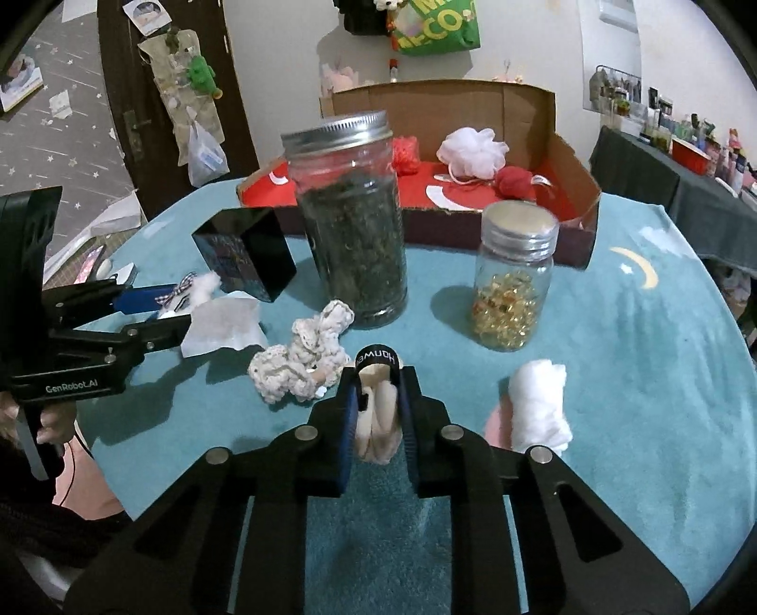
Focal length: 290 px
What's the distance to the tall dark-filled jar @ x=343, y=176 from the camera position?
~126 millimeters.
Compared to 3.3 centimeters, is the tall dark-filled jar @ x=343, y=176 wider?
Yep.
